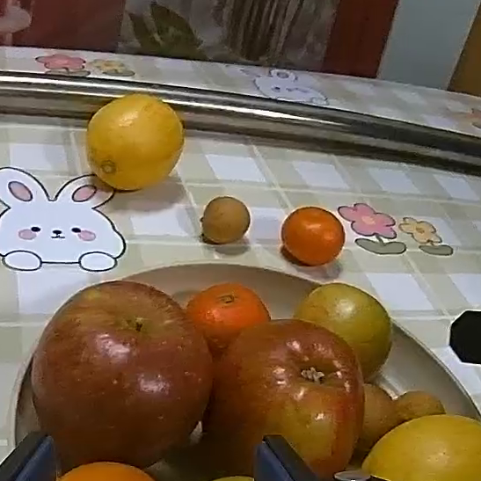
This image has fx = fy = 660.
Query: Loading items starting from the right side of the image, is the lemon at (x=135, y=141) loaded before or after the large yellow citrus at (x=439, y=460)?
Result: after
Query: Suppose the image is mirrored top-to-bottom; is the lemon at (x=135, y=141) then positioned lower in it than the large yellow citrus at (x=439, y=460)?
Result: yes
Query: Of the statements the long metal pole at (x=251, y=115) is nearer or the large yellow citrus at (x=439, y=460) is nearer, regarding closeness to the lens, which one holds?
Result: the large yellow citrus is nearer
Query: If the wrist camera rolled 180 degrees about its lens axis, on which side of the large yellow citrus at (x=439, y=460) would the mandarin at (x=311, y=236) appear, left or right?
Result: right
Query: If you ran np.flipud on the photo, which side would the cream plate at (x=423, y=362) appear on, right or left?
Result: right
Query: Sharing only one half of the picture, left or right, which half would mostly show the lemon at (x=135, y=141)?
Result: left
